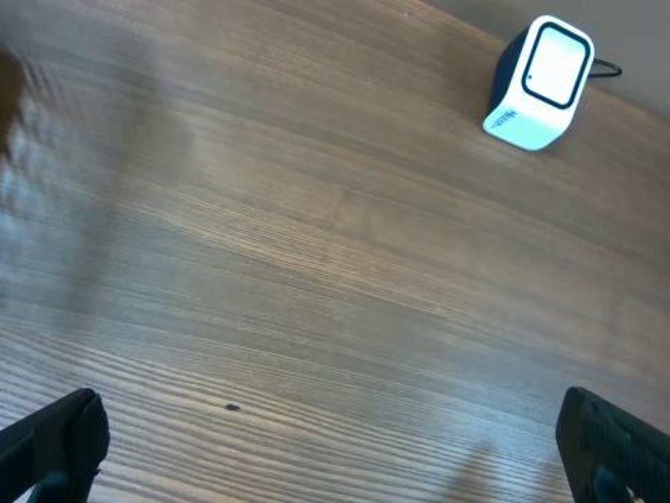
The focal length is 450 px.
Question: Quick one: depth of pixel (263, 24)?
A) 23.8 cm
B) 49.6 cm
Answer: B

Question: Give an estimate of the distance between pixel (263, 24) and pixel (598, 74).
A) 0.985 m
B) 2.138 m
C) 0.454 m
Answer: C

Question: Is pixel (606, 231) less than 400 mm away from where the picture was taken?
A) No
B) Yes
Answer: A

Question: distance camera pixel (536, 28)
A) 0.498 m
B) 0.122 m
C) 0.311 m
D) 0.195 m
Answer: A

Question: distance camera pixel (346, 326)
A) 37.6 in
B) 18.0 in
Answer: B

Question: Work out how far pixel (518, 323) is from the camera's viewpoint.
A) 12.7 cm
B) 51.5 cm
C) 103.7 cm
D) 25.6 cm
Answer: B

